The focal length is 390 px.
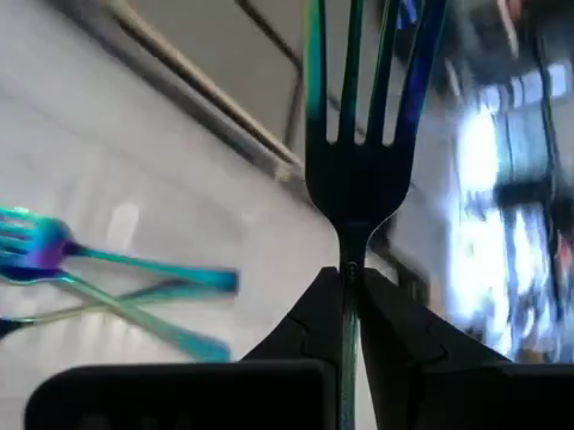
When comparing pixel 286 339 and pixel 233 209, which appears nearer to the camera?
pixel 286 339

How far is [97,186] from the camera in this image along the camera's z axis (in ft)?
0.984

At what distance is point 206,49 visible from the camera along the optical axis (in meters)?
0.424

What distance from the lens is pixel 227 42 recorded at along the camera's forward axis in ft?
1.494

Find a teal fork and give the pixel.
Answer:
[349, 169]

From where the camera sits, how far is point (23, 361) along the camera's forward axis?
9.47 inches

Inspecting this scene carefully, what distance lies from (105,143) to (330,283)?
27.4 centimetres

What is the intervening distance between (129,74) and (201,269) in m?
0.180

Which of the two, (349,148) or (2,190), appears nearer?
(349,148)

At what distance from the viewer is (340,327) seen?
7.0 centimetres

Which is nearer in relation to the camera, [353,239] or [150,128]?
[353,239]

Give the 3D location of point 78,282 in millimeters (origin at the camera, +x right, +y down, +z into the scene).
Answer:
(-142, 46, 274)

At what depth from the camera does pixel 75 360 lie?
26.4 cm

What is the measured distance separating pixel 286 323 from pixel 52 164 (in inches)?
10.40

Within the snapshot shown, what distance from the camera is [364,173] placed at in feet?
0.322

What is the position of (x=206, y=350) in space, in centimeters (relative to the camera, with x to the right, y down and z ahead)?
(-7.2, 12.3, 35.5)

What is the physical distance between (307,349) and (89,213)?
0.891 feet

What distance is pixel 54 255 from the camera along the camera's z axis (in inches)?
10.44
